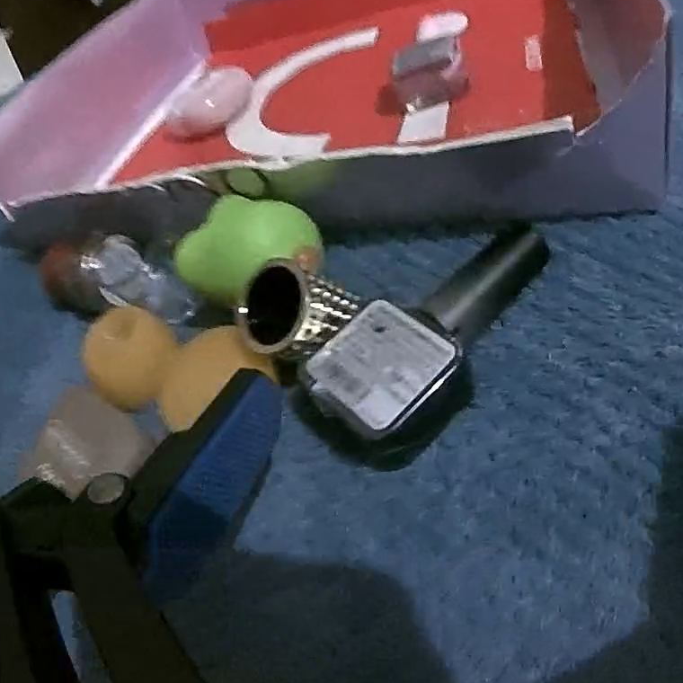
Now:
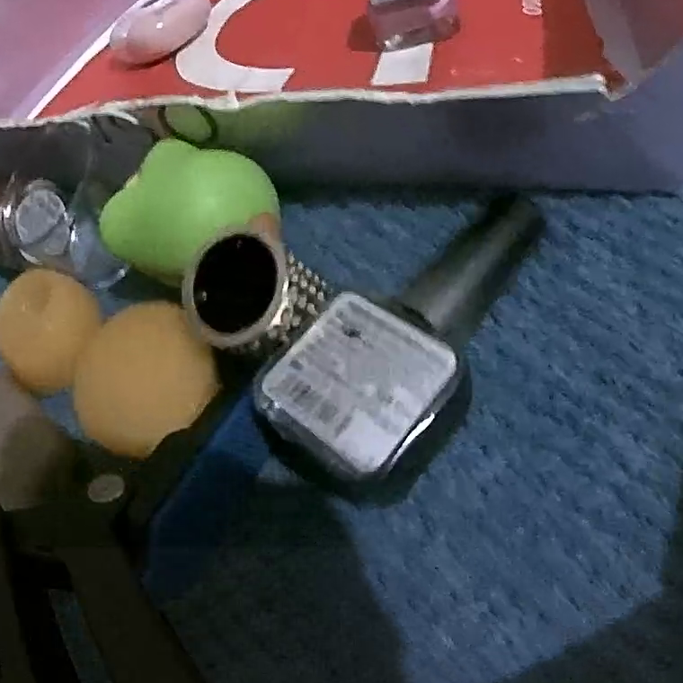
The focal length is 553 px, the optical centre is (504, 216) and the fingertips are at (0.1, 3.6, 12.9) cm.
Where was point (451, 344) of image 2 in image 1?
[456, 338]
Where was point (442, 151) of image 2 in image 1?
[454, 192]
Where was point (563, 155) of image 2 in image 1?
[555, 187]
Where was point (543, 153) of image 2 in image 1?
[538, 186]
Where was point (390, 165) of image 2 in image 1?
[414, 207]
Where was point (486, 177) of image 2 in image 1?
[494, 211]
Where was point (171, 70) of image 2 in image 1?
[223, 141]
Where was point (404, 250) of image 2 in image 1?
[428, 273]
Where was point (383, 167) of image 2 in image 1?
[408, 209]
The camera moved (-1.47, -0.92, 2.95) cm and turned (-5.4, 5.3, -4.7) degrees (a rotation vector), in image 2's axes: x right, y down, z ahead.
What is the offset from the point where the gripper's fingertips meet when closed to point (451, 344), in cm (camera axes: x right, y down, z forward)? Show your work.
Match in image 1: (456, 338)
Lens distortion: small
Without the rotation = (456, 338) rotated by (5.4, -5.3, 4.7) degrees = (397, 279)
Shift in y = 279 - 344 = -65 px
Pixels from centre = 279 - 216 = 63 px
Depth = (focal length · move down - pixels from centre · move ahead) / shift = (553 · (-0.92) - 63 · 2.95) / (-65) = (-508.76 - 185.85) / (-65) = -694.61 / (-65) = 10.7 cm
Right of the camera = (x - centre x) · depth / focal length = (451 - 504) · 10.7 / 553 = -1.0 cm
Down from the camera = (y - centre y) · depth / focal length = (344 - 216) · 10.7 / 553 = 2.5 cm
Offset = (right, down, depth) - fingertips = (-1.0, 2.5, 10.7) - (0.1, 3.6, 12.9) = (-1.1, -1.1, -2.2) cm
Between the fingers? maybe
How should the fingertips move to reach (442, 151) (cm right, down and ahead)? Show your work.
Match in image 1: (454, 192)
Lens distortion: small
Without the rotation = (454, 192) rotated by (5.4, -5.3, 4.7) degrees = (406, 133)
Shift in x = 406 - 442 = -36 px
Pixels from centre = 406 - 504 = -98 px
Depth = (focal length · move right - pixels from centre · move ahead) / shift = (553 · (-1.47) - (-98) · 2.95) / (-36) = (-812.91 - (-289.1)) / (-36) = -523.81 / (-36) = 14.6 cm
Right of the camera = (x - centre x) · depth / focal length = (442 - 504) · 14.6 / 553 = -1.6 cm
Down from the camera = (y - centre y) · depth / focal length = (151 - 216) · 14.6 / 553 = -1.7 cm
Offset = (right, down, depth) - fingertips = (-1.6, -1.7, 14.6) - (0.1, 3.6, 12.9) = (-1.7, -5.3, 1.7) cm
Between the fingers? no
